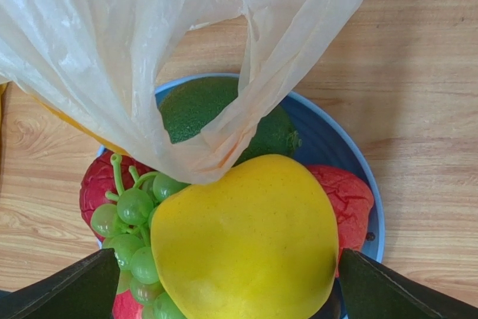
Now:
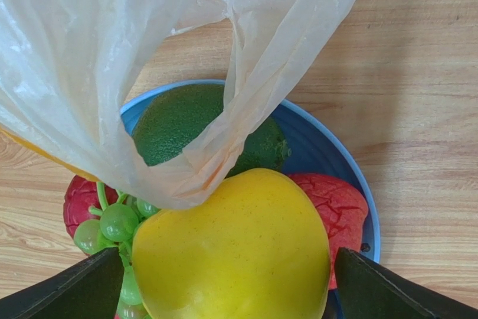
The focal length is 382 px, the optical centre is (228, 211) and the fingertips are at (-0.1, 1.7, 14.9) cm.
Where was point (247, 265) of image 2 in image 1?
[262, 239]
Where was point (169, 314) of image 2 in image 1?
[186, 285]
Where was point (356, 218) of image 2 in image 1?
[362, 208]
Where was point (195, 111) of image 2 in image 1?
[211, 101]
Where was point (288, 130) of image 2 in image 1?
[298, 124]
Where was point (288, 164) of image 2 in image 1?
[298, 155]
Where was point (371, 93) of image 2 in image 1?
[378, 90]
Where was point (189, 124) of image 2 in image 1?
[205, 113]
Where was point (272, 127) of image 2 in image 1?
[283, 118]
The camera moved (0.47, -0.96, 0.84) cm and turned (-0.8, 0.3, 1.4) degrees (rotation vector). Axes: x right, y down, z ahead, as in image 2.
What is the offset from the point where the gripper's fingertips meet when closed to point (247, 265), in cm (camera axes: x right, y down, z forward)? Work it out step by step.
In image 1: (262, 239)
Lens distortion: small
With the camera's turn undone = (262, 239) rotated by (0.8, -0.3, -1.4) degrees = (261, 233)
Parallax in y = 233 - 265 = -32 px
Pixels from centre = 233 - 211 = 22 px
Depth = (focal length × move down - pixels from centre × move ahead) / parallax = (382 × (-0.96) - 22 × 0.84) / (-32) = (-366.72 - 18.48) / (-32) = -385.2 / (-32) = 12.0 cm
Right of the camera = (x - centre x) × depth / focal length = (247 - 228) × 12.0 / 382 = 0.6 cm
Down from the camera = (y - centre y) × depth / focal length = (265 - 211) × 12.0 / 382 = 1.7 cm
From the fingertips = (right, down, depth) - fingertips = (0.6, 1.7, 12.0) - (-0.1, 1.7, 14.9) = (0.7, 0.0, -2.9) cm
Between the fingers? no
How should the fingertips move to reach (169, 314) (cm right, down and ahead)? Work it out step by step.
In image 1: (186, 285)
Lens distortion: small
With the camera's turn undone = (186, 285) rotated by (0.8, -0.3, -1.4) degrees = (186, 281)
Parallax in y = 281 - 314 = -33 px
Pixels from centre = 281 - 211 = 70 px
Depth = (focal length × move down - pixels from centre × move ahead) / parallax = (382 × (-0.96) - 70 × 0.84) / (-33) = (-366.72 - 58.8) / (-33) = -425.52 / (-33) = 12.9 cm
Right of the camera = (x - centre x) × depth / focal length = (169 - 228) × 12.9 / 382 = -2.0 cm
Down from the camera = (y - centre y) × depth / focal length = (314 - 211) × 12.9 / 382 = 3.5 cm
From the fingertips = (right, down, depth) - fingertips = (-2.0, 3.5, 12.9) - (-0.1, 1.7, 14.9) = (-1.9, 1.8, -2.0) cm
Between the fingers? maybe
